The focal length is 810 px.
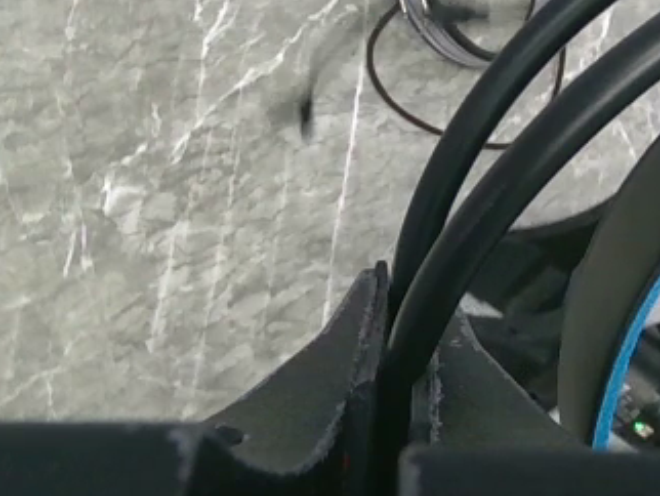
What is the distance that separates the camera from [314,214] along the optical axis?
53.1 cm

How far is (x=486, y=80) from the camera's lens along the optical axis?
11.8cm

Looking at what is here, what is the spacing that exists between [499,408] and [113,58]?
0.440m

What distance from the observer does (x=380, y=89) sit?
1.823ft

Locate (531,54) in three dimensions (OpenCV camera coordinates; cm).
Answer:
(3.0, -2.9, 11.5)

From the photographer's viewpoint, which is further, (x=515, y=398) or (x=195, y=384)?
(x=195, y=384)

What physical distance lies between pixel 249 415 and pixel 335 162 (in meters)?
0.459

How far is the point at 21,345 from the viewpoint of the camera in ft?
1.499

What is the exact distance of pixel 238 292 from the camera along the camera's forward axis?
0.508 metres

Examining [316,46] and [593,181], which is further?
[593,181]

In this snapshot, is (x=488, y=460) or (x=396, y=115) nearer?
(x=488, y=460)

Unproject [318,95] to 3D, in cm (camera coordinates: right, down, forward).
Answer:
(-0.7, -10.2, 53.6)

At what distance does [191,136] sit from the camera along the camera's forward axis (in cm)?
49.9

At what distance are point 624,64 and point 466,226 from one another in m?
0.026

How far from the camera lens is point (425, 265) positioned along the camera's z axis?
0.100m

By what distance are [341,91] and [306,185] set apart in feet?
0.230

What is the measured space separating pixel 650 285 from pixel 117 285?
1.330 feet

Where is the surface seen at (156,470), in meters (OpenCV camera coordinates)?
(-0.007, 0.009, 0.035)

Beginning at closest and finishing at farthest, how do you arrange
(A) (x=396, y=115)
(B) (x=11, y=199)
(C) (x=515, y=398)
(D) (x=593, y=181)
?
(C) (x=515, y=398) → (B) (x=11, y=199) → (A) (x=396, y=115) → (D) (x=593, y=181)

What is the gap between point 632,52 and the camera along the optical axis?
8.5 cm

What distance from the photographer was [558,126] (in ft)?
0.289

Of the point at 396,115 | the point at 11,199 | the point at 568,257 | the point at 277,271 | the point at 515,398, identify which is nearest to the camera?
the point at 515,398

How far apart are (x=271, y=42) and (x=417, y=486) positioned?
0.512 meters
